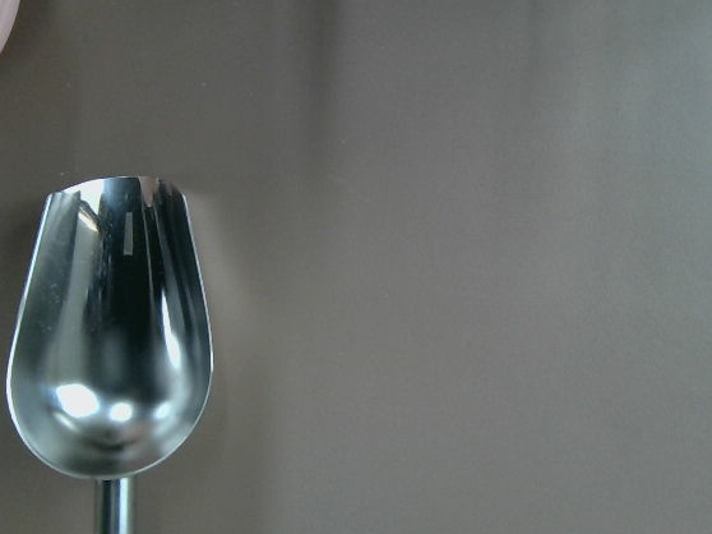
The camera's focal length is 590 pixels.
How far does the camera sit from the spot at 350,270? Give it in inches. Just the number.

12.5

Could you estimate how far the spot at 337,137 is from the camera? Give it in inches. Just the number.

12.3

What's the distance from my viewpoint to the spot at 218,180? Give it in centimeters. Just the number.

31.4

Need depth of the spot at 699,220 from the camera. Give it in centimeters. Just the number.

31.7

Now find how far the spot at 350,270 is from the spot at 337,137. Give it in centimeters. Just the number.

7.1

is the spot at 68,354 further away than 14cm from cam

Yes.

